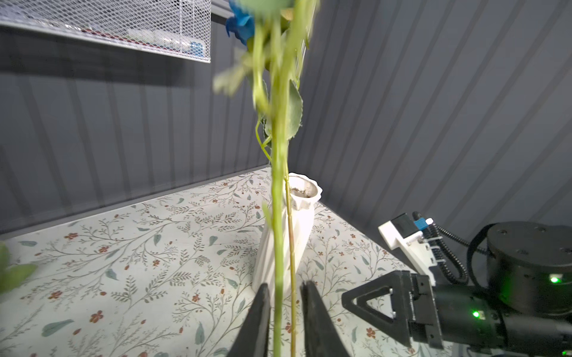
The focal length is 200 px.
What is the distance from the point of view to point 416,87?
0.52 metres

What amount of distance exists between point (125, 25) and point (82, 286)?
0.42 metres

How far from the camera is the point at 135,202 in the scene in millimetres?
524

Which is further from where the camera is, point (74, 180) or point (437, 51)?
point (437, 51)

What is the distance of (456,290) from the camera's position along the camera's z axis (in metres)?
0.23

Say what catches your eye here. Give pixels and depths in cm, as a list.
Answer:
- white ribbed vase (301, 222): 30.0 cm

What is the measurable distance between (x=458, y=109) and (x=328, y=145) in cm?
36.2

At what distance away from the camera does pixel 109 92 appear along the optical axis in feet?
1.37

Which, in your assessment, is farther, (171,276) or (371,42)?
(371,42)

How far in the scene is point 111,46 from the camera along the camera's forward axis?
1.279 feet

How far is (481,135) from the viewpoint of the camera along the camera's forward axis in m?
0.46

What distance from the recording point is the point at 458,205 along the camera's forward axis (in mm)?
511

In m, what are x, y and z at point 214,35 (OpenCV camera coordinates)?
(-0.182, -0.340, 0.508)

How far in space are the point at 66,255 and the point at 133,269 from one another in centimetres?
12.4

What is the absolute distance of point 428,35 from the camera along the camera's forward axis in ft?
1.57

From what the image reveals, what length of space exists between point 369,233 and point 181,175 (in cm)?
64.8

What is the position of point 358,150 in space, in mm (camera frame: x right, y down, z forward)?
(237, -88, 655)

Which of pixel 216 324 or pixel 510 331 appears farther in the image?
pixel 216 324
